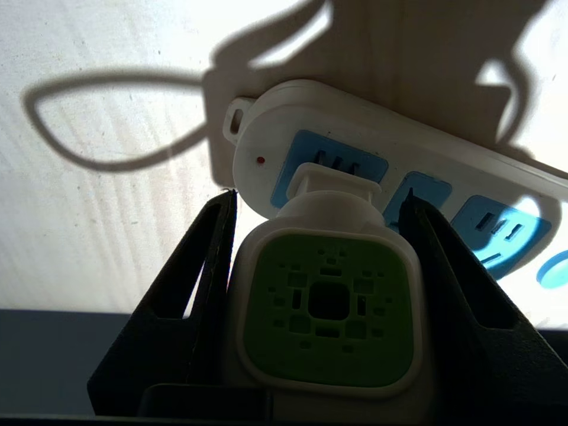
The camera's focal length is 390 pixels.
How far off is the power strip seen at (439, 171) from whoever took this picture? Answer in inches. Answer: Maybe 5.6 inches.
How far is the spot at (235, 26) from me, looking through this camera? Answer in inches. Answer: 5.6 inches or so.
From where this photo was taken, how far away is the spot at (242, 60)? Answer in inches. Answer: Close to 6.0 inches.
